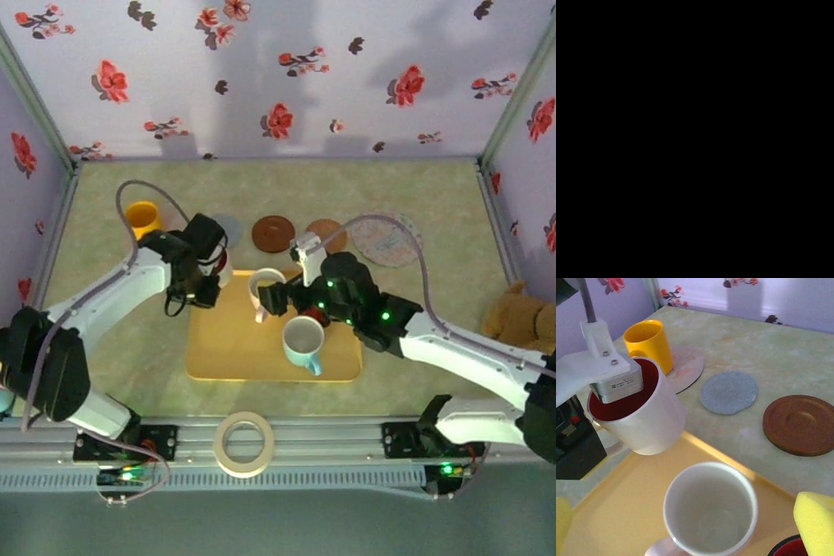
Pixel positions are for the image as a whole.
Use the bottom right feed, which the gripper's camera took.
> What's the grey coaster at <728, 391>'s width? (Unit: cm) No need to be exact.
10
